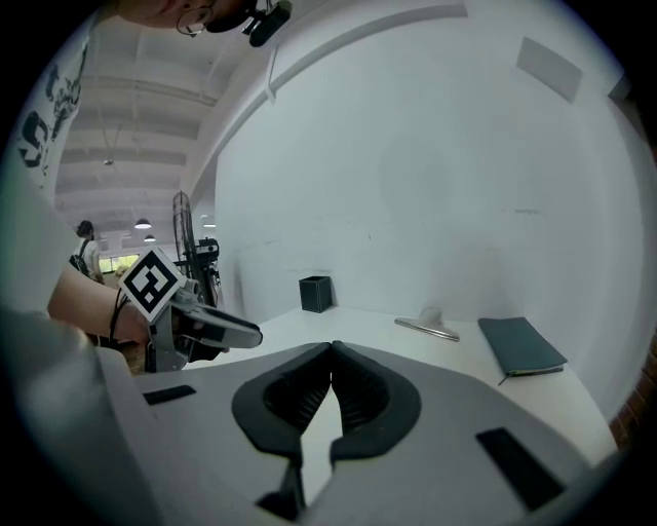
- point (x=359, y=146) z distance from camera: 19.4 in
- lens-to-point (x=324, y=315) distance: 21.3 in
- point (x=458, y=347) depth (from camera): 10.7 in
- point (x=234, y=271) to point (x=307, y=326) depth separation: 27.8 in
